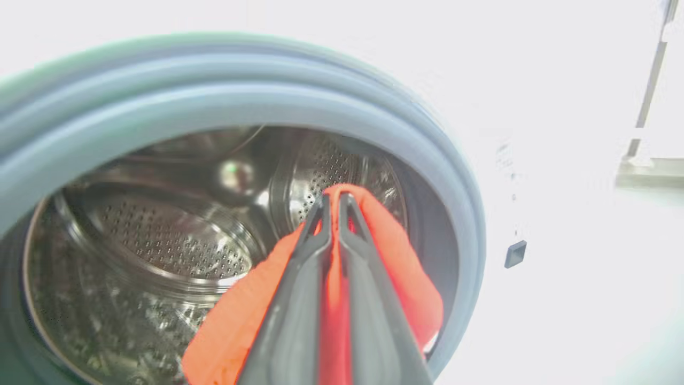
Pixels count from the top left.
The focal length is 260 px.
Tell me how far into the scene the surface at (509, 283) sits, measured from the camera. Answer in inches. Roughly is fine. 10 in.
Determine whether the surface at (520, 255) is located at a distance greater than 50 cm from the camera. No.
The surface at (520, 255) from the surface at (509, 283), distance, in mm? 29 mm.
